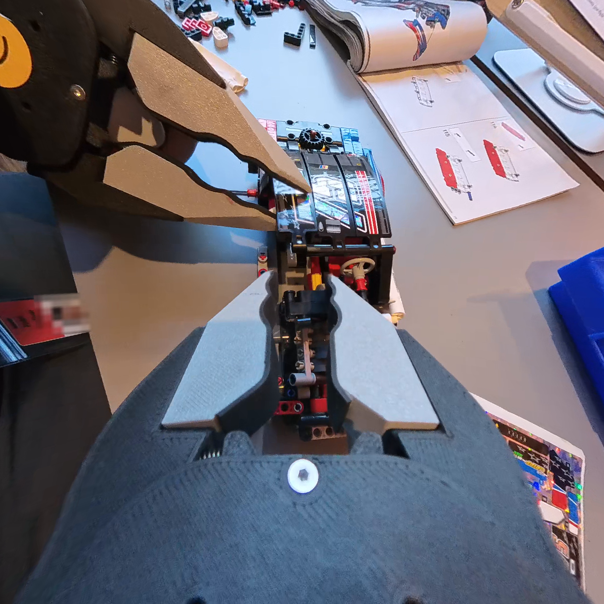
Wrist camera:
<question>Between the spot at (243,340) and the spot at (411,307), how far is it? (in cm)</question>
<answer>About 18 cm.</answer>
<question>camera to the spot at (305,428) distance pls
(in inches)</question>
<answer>About 6 in.</answer>
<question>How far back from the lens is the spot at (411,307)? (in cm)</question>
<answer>About 23 cm.</answer>
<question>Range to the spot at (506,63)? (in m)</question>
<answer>About 0.40 m.</answer>
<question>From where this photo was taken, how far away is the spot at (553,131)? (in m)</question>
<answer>About 0.36 m.</answer>
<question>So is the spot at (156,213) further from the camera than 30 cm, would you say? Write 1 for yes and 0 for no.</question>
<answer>0</answer>
